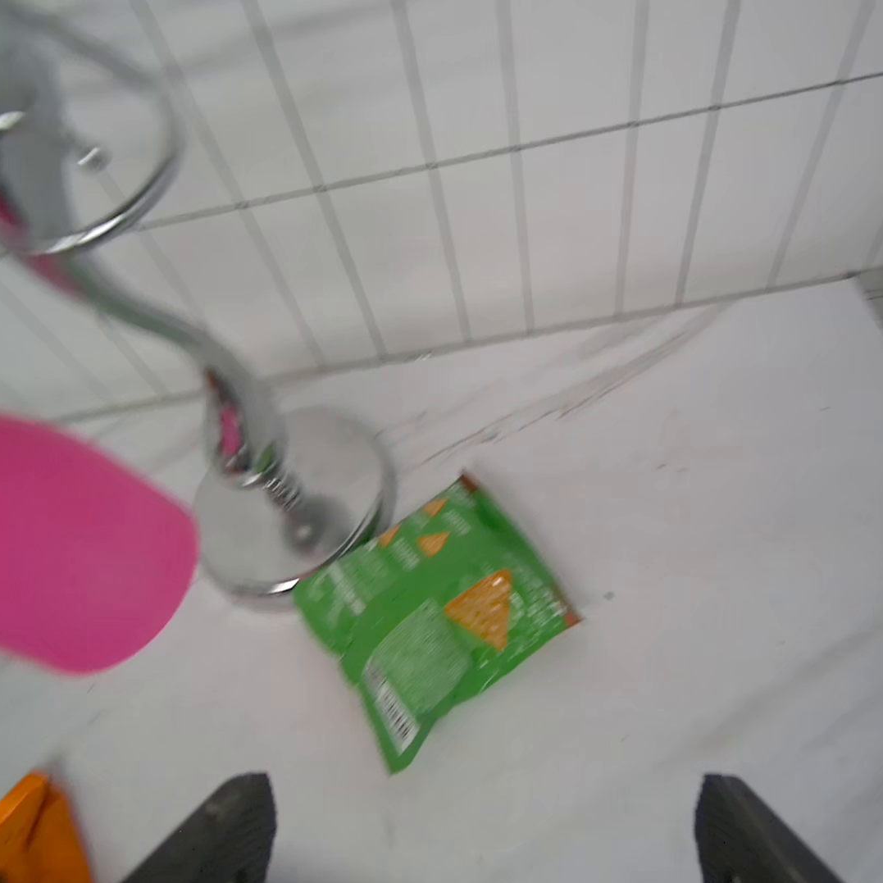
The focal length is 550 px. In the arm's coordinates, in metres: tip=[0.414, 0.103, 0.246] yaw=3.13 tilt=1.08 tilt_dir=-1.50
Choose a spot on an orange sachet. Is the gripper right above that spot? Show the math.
Orange sachet: at (26, 853)
Spot straight below the gripper: (558, 874)
Offset right in the image ≈ -0.293 m
Offset up in the image ≈ 0.008 m
Image right, in the arm's axes = (cos(yaw), sin(yaw)) = (cos(3.13), sin(3.13)) = (-1.000, 0.012)
Image up, in the arm's axes = (-sin(yaw), cos(yaw)) = (-0.012, -1.000)
Move = offset right × image right + offset up × image up = -0.293 × (-1.000, 0.012) + 0.008 × (-0.012, -1.000) = (0.293, -0.012) m
New position = tip + move = (0.414, 0.103) + (0.293, -0.012) = (0.707, 0.091) m
Length of the move = √(0.293² + (-0.012)²) = 0.293 m
Lined up (within 0.02 m)? 0.293 ≥ 0.02, so no
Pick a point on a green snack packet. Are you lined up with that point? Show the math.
Green snack packet: at (436, 620)
Spot straight below the gripper: (558, 874)
Offset right in the image ≈ -0.058 m
Offset up in the image ≈ 0.108 m
Image right, in the arm's axes = (cos(yaw), sin(yaw)) = (cos(3.13), sin(3.13)) = (-1.000, 0.012)
Image up, in the arm's axes = (-sin(yaw), cos(yaw)) = (-0.012, -1.000)
Move = offset right × image right + offset up × image up = -0.058 × (-1.000, 0.012) + 0.108 × (-0.012, -1.000) = (0.057, -0.109) m
New position = tip + move = (0.414, 0.103) + (0.057, -0.109) = (0.471, -0.006) m
Length of the move = √(0.057² + (-0.109)²) = 0.123 m
Lined up (within 0.02 m)? 0.123 ≥ 0.02, so no
